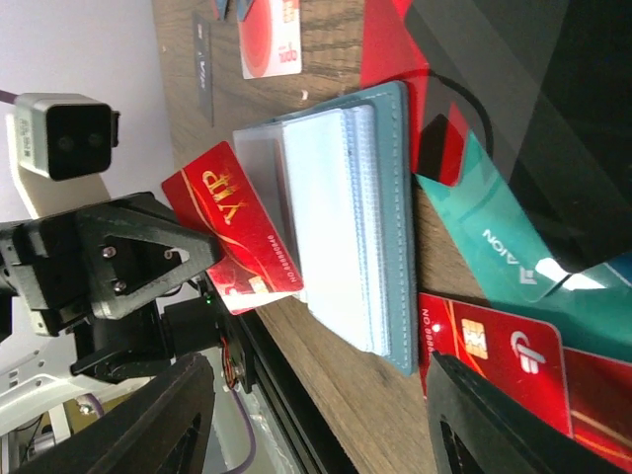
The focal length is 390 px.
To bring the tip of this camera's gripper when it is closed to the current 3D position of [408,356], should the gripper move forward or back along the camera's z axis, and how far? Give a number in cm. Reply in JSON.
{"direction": "forward", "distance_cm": 5.0}

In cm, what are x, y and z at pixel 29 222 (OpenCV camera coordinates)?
(-15.1, -0.8, 20.2)

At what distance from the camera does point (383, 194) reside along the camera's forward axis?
13.4 cm

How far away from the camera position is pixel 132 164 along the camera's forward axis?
0.638 m

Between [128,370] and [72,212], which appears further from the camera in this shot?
[128,370]

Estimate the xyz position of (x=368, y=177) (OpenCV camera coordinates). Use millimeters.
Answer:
(19, -21, 135)

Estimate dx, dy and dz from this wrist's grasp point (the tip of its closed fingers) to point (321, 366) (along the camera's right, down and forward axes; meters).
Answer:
(0.003, 0.045, 0.141)

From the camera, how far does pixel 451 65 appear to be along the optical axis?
0.337ft

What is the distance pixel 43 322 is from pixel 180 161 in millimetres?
382

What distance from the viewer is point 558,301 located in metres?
0.090

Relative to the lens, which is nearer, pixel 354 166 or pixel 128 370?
pixel 354 166

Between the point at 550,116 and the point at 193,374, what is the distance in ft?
0.316

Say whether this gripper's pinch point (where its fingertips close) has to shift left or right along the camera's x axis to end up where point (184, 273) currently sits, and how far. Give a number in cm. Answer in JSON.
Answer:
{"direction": "left", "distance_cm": 7.4}

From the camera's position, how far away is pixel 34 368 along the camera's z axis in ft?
1.251

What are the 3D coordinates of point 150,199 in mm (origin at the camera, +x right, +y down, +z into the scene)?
(-103, -23, 241)

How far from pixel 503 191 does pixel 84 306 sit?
0.768 feet

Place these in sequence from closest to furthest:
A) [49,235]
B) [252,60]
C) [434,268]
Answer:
[434,268]
[49,235]
[252,60]

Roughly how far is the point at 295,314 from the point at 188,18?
0.288 m

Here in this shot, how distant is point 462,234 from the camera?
113 millimetres

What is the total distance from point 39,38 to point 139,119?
0.156 m

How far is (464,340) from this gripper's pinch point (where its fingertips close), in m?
0.051

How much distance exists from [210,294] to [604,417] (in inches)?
16.58

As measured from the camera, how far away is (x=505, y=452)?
61mm

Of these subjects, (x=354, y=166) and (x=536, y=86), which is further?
(x=354, y=166)

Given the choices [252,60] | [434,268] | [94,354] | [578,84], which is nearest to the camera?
[578,84]

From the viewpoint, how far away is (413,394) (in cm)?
15.5

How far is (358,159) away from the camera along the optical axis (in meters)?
0.136
